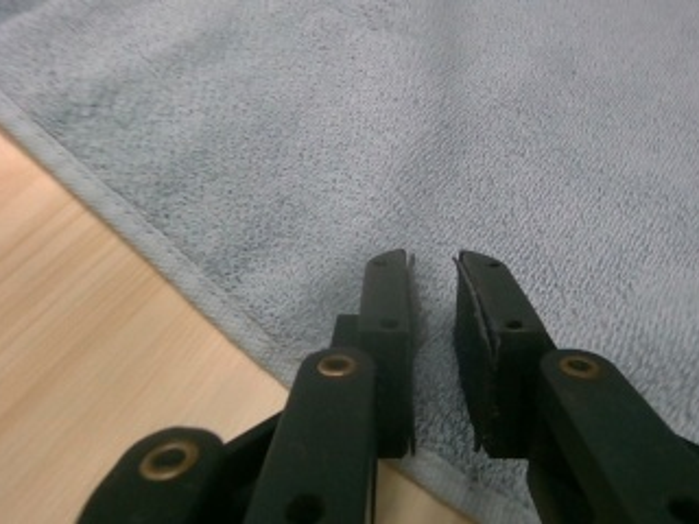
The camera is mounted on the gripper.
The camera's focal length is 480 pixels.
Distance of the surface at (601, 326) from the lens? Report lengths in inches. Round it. 4
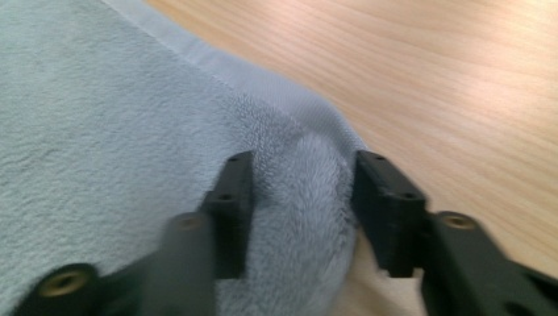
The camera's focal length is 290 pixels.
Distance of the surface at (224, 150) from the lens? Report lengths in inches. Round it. 5
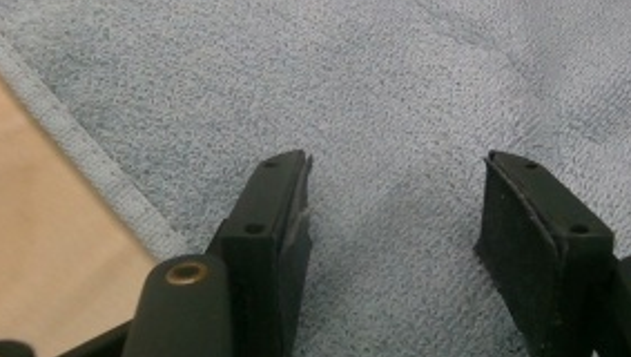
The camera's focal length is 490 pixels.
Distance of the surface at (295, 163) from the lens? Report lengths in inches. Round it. 4
